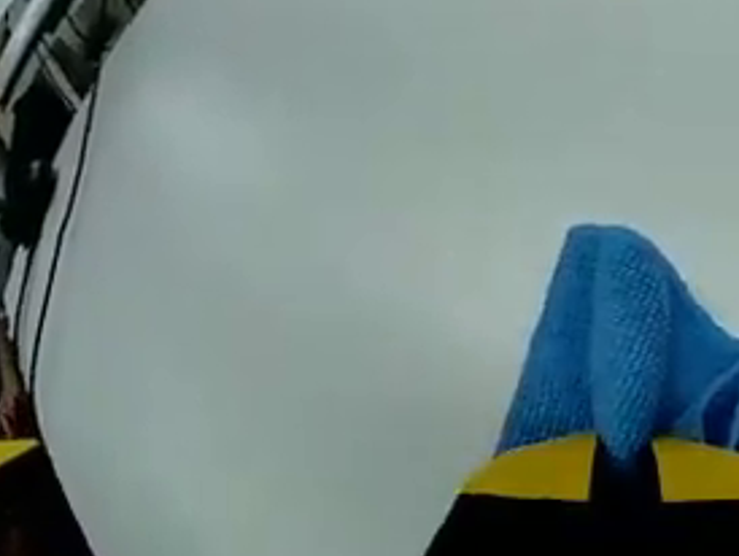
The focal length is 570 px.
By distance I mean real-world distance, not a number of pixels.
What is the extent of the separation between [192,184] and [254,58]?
0.09 m

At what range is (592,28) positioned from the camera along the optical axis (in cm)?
18.9

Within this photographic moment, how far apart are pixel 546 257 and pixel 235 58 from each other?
27.1 centimetres

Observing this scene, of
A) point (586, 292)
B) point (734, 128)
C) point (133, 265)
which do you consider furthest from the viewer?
point (133, 265)

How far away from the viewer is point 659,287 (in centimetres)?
10.8

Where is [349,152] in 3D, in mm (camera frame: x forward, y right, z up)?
(246, -10, 53)

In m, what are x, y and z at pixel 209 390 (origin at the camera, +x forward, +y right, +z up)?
(0.255, -0.077, -0.052)

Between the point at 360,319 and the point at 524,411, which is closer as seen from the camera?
the point at 524,411

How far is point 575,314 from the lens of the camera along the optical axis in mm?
118

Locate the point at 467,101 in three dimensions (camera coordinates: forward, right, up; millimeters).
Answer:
(214, 37, 69)

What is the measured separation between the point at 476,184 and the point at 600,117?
50 millimetres

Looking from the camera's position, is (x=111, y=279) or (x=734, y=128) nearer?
(x=734, y=128)

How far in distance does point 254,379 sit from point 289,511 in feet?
0.19

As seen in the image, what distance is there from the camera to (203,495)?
0.785 ft

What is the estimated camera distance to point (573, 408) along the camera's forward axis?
11.0cm

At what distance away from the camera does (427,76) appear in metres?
0.23

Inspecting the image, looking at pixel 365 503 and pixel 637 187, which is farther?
pixel 365 503

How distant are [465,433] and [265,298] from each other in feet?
0.37

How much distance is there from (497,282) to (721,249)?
7.1 cm

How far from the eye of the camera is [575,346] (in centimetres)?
11.5

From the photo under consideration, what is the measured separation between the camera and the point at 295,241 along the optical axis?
24.8 centimetres

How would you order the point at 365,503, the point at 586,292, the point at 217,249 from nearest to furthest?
the point at 586,292
the point at 365,503
the point at 217,249

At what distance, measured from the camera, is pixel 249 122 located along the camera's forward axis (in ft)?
1.01
